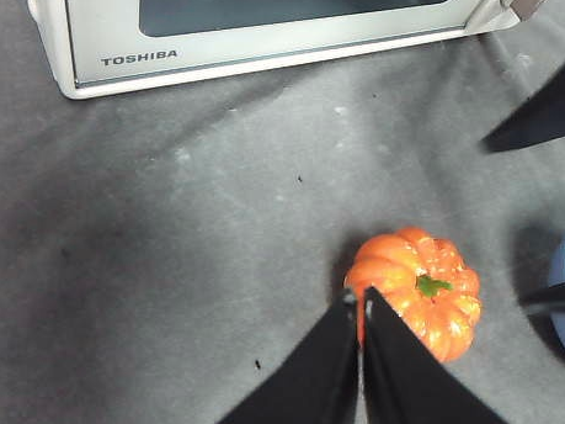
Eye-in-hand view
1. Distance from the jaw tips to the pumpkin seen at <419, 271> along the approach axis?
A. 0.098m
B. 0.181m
B
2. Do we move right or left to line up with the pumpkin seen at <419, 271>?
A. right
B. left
A
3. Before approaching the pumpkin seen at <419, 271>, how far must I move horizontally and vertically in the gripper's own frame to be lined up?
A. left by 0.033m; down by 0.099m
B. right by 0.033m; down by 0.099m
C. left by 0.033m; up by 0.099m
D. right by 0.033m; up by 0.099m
B
